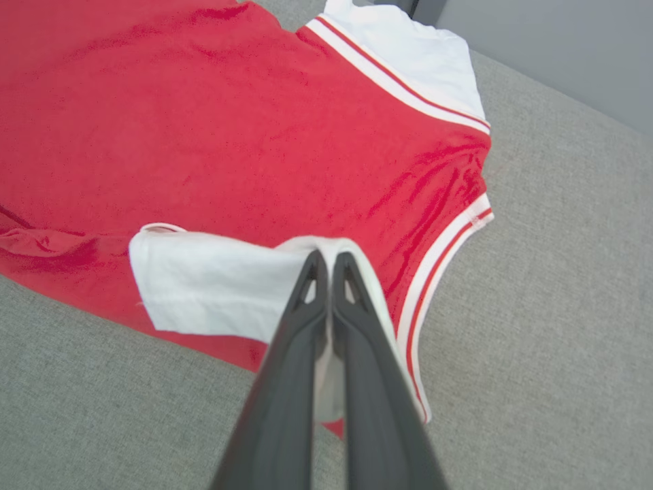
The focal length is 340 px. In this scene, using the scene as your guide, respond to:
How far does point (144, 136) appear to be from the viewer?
0.743ft

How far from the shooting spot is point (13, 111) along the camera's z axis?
22.6 cm

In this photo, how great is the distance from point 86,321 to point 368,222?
0.603 feet

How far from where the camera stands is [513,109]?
0.265 metres

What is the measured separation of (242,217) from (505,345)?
0.190m

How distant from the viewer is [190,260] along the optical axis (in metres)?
0.135

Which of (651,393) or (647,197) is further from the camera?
(647,197)

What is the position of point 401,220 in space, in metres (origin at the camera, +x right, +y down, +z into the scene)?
(0.050, -0.017, 0.219)

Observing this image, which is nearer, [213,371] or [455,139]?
[213,371]

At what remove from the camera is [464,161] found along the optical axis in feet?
0.751

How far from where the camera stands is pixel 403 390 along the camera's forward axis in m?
0.060

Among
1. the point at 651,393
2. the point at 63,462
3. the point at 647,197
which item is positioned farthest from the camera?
the point at 647,197

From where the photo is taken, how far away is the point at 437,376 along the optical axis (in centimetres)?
20.4

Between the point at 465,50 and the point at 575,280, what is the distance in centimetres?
20.8

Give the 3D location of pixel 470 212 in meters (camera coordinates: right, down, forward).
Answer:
(0.096, -0.022, 0.220)

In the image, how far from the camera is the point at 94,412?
19.3 cm

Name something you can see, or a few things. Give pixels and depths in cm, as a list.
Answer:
- grey wall (614, 69): 44.1 cm

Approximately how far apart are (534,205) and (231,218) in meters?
0.215
